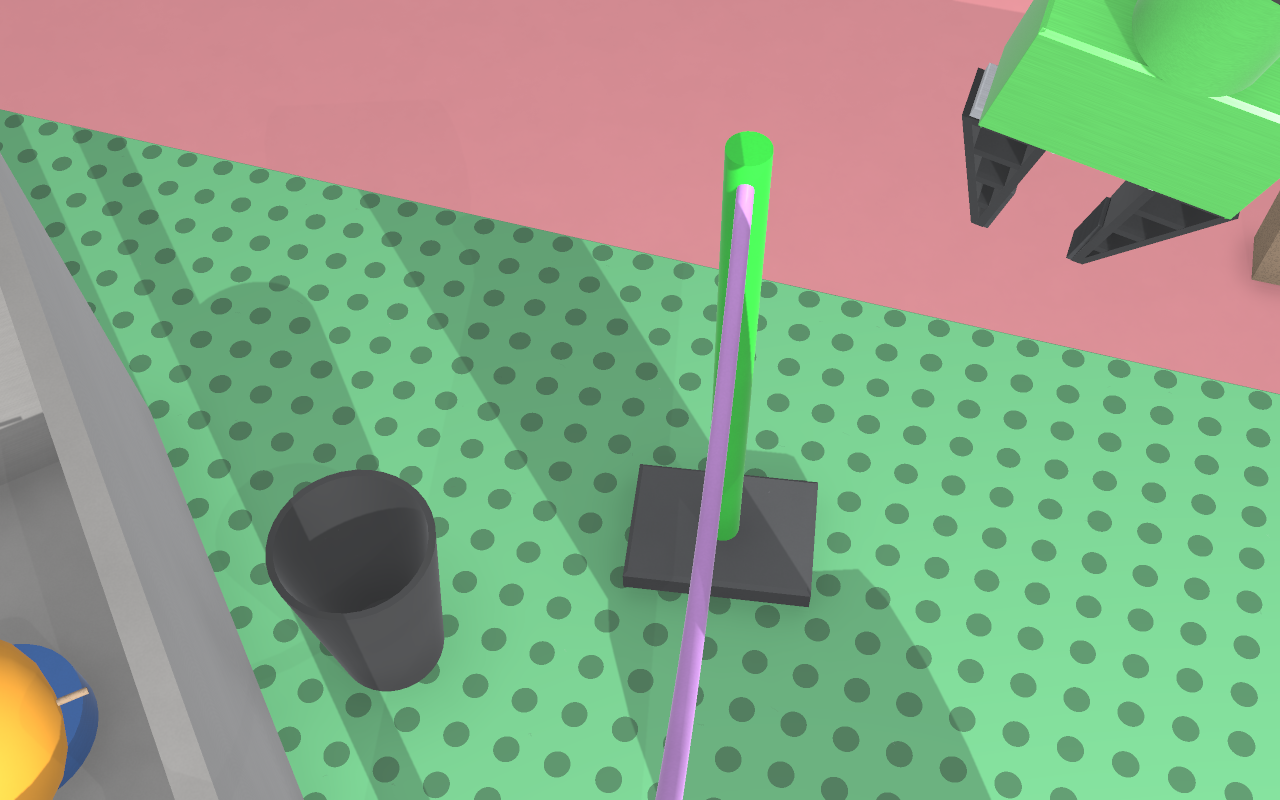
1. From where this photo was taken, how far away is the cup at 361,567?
Its depth is about 59.7 cm.
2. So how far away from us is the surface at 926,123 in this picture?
Roughly 201.5 cm.
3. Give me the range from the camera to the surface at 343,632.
Maybe 52.5 cm.
